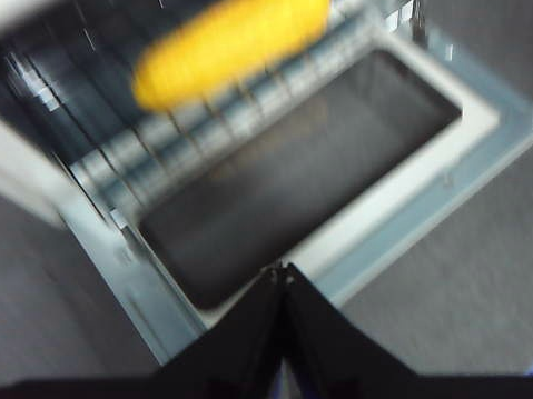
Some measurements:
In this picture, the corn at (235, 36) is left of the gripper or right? Left, no doubt.
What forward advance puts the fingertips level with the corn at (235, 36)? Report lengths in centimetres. Still 20.3 centimetres.
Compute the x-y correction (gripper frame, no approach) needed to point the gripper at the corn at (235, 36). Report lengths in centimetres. It's 2.9 centimetres to the left and 4.5 centimetres up in the gripper's frame.
